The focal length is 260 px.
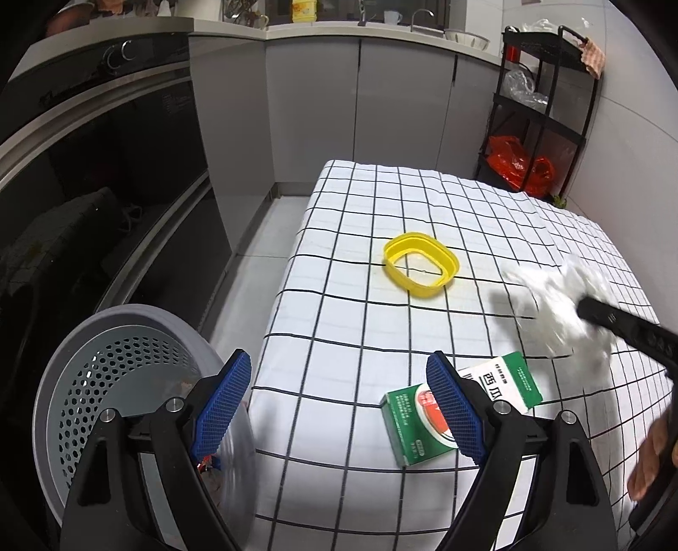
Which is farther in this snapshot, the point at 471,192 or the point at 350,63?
the point at 350,63

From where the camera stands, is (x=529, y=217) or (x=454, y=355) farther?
(x=529, y=217)

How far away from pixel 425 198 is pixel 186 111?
0.52 meters

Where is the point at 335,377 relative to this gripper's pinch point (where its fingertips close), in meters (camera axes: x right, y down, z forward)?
(-0.003, 0.034, 0.051)

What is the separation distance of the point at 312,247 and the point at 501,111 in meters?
1.03

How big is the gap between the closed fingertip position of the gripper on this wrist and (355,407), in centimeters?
6.4

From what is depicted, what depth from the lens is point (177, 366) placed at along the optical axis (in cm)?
23.0

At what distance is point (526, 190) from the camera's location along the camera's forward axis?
2.055ft

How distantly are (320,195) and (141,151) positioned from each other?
0.33m

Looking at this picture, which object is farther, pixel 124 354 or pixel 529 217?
pixel 529 217

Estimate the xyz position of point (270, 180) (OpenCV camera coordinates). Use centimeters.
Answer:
(-30.0, -44.8, 105.0)

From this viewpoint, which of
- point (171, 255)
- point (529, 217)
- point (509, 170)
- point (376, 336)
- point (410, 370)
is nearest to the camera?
point (410, 370)

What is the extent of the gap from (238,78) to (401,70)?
568mm

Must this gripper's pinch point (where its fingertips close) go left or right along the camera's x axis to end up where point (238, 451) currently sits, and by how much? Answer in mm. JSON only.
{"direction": "left", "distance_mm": 60}

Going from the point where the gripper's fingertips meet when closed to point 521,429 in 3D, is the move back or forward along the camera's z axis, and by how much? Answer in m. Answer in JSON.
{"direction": "back", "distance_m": 0.075}

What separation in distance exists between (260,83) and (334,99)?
290 millimetres

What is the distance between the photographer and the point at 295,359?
0.619ft

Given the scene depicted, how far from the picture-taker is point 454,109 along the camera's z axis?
2.532 feet

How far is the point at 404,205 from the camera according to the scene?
342 mm

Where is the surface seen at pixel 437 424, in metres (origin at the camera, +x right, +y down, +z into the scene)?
(0.061, 0.087, 0.135)

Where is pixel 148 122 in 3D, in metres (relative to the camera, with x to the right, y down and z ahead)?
(-0.338, -0.283, 0.298)

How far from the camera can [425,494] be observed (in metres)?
0.12

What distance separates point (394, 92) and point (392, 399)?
1011mm

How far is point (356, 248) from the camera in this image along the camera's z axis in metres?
0.28

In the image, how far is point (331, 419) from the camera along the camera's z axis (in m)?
0.16

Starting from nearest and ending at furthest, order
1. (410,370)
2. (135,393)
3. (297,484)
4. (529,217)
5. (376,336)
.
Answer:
(297,484)
(410,370)
(376,336)
(135,393)
(529,217)

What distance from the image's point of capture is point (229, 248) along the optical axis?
74.9cm
